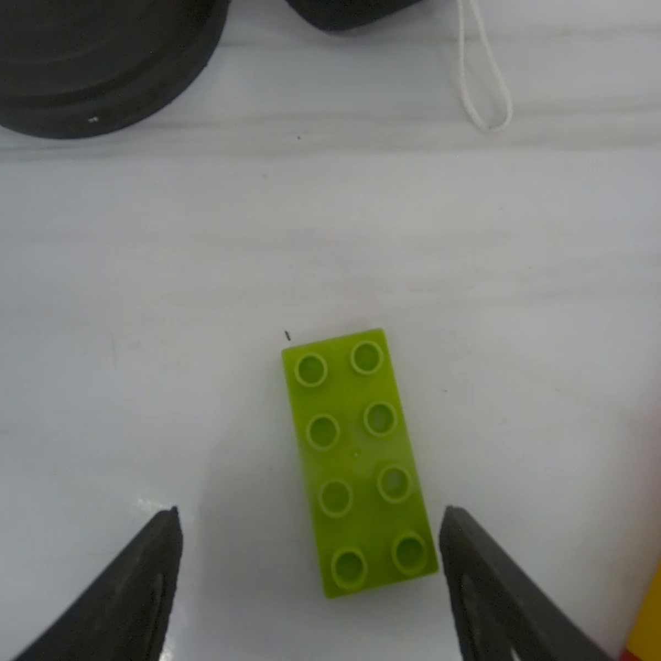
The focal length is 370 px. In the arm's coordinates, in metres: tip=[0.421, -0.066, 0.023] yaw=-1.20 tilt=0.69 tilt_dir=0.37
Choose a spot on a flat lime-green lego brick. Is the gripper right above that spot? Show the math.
Flat lime-green lego brick: at (357, 463)
Spot straight below the gripper: (312, 527)
Error right in the picture ≈ 0.012 m
Error up in the picture ≈ 0.015 m
Picture right, in the arm's axes = (cos(yaw), sin(yaw)) = (cos(-1.20), sin(-1.20)) = (0.362, -0.932)
Picture up, in the arm's axes = (-sin(yaw), cos(yaw)) = (0.932, 0.362)
Move = error right × picture right + error up × picture up = 0.012 × (0.362, -0.932) + 0.015 × (0.932, 0.362) = (0.018, -0.006) m
New position = tip + move = (0.421, -0.066) + (0.018, -0.006) = (0.439, -0.072) m
Distance to move = √(0.018² + (-0.006)²) = 0.019 m
Lined up (within 0.02 m)? 0.019 < 0.02, so yes
